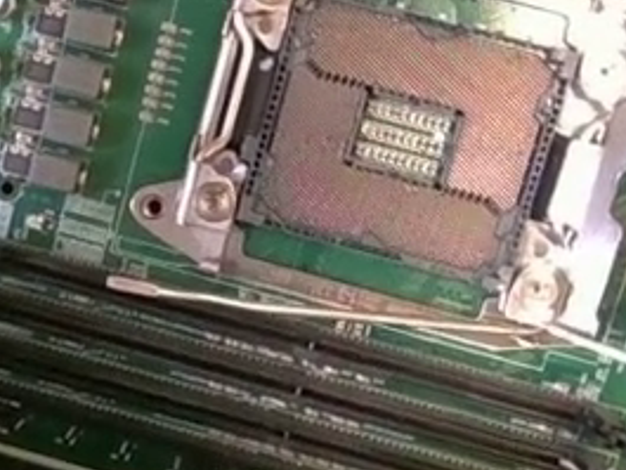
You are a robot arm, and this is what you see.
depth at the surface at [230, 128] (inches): 7.7
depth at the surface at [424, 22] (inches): 7.8
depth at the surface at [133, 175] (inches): 7.8
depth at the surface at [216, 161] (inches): 7.7
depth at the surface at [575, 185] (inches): 7.8
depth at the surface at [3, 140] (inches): 7.7
